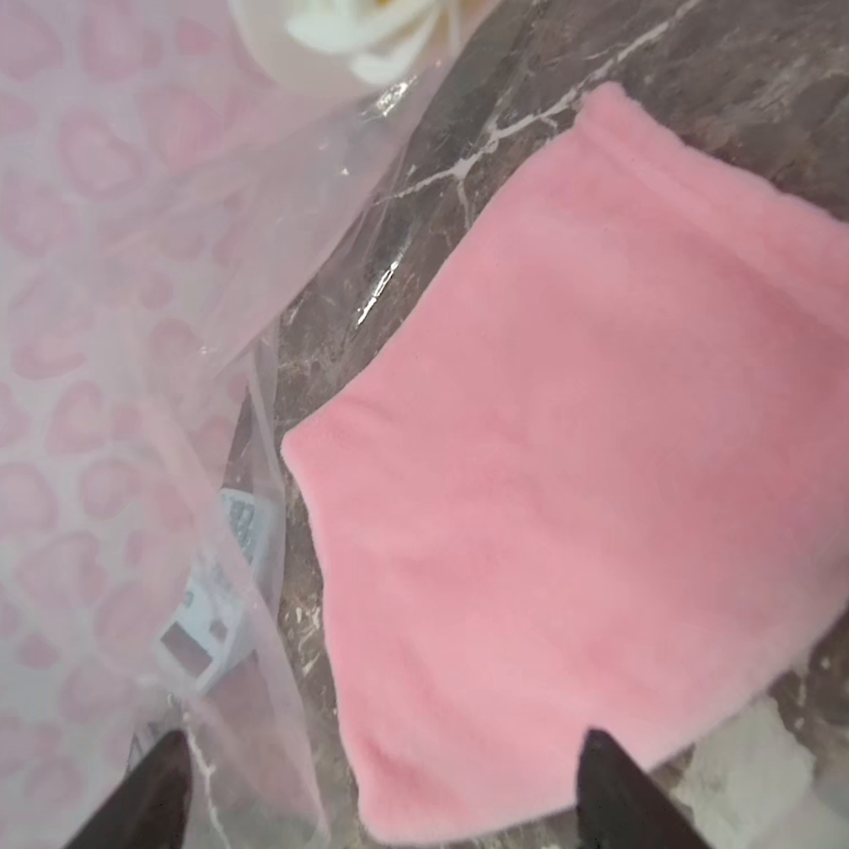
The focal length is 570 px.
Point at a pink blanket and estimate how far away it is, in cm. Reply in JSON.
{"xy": [685, 413], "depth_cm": 18.4}
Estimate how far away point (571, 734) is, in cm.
18.0
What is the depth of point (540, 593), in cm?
19.9
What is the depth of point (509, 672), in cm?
19.7
